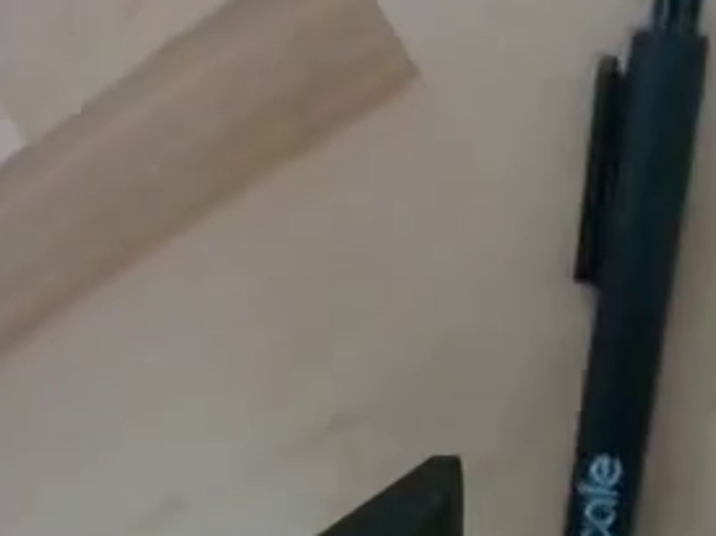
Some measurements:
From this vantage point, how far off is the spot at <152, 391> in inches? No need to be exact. 5in
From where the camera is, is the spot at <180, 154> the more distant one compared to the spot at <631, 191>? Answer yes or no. Yes
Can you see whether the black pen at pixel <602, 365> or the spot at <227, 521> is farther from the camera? The spot at <227, 521>
